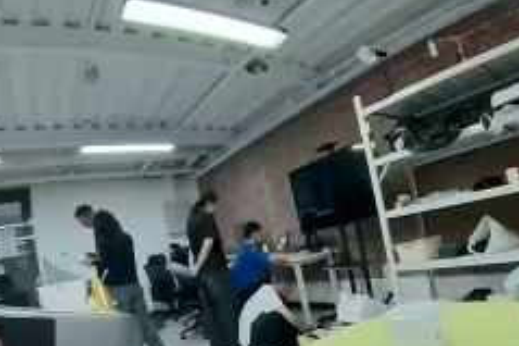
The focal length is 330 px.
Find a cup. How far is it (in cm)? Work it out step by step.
Location: (418, 331)
Edge pixels: (387, 334), (441, 329)
Apparent size = sqrt((441 - 387)**2 + (334 - 329)**2) = 54 px
Real size ~ 10.4 cm
Distance = focal length * real size / apparent size = 330 * 10.4 / 54 = 63.6 cm
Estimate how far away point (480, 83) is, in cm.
240.7
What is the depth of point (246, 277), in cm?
355.1
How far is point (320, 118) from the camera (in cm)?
408.0
